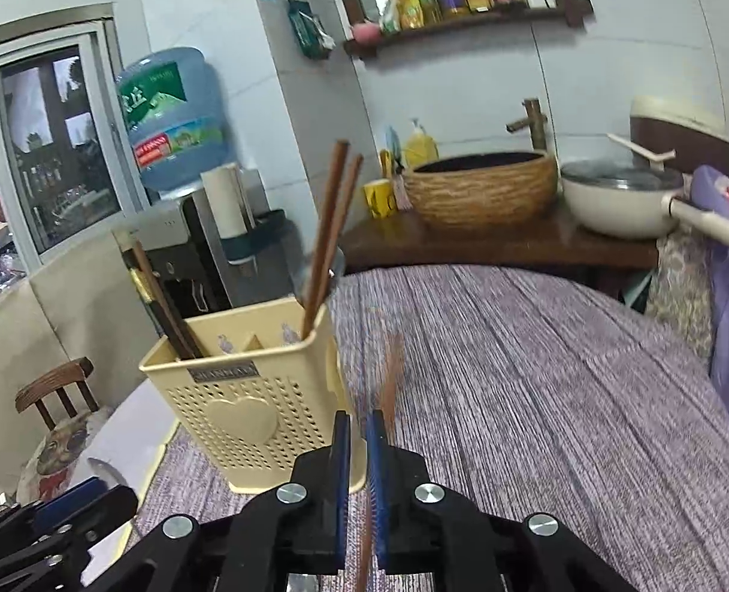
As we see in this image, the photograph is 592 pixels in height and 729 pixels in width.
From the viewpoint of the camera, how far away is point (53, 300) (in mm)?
728

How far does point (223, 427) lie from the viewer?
24.9 centimetres

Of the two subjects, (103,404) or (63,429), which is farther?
(103,404)

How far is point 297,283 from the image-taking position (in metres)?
1.101

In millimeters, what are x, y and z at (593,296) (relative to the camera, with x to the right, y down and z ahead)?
(323, -6, 450)

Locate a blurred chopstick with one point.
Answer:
[387, 385]

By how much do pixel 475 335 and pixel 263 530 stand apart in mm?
410

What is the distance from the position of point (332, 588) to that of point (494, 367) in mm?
274

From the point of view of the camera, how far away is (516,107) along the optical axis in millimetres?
919

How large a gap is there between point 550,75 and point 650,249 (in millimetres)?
611

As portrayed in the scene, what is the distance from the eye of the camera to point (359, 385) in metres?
0.407

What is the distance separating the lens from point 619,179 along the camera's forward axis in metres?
0.534

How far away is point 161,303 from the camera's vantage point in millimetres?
273

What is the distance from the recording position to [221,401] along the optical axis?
23.6cm

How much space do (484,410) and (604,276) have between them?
0.508 m

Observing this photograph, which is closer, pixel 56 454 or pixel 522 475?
pixel 522 475

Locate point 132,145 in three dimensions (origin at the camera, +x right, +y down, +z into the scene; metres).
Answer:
(-0.611, -0.417, 0.784)

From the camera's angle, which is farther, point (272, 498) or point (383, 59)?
point (383, 59)
